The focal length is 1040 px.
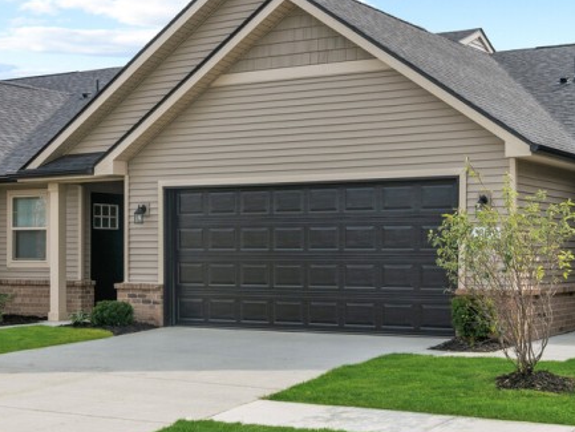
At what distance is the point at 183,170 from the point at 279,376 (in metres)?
7.02

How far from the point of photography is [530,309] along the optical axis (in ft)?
37.9

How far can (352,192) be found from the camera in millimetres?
17627

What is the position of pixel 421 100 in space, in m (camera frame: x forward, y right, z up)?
(16.78, 2.19, 1.89)

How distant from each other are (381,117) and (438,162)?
1.30 meters

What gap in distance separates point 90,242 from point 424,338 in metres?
8.60

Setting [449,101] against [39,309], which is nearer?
[449,101]

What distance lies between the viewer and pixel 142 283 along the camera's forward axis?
19700mm

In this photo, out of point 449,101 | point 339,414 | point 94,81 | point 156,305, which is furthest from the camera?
point 94,81

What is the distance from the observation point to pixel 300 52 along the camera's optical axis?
59.0 feet

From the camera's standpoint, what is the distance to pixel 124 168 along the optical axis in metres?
19.8

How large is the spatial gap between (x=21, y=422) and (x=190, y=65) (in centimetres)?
1136

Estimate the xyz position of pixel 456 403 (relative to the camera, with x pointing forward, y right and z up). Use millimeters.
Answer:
(10658, 1735, -1918)

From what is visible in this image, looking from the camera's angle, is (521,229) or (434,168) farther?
(434,168)

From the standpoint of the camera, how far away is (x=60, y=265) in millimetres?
21801

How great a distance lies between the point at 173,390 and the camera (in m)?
12.3

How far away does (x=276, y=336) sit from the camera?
1739 cm

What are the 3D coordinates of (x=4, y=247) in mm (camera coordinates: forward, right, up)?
(23151, -6081, -667)

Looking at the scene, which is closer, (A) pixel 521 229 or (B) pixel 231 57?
(A) pixel 521 229

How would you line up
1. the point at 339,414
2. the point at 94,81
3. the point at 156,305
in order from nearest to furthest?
the point at 339,414 < the point at 156,305 < the point at 94,81

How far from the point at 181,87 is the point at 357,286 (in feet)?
15.6

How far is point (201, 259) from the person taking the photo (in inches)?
759

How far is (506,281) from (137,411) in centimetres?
443
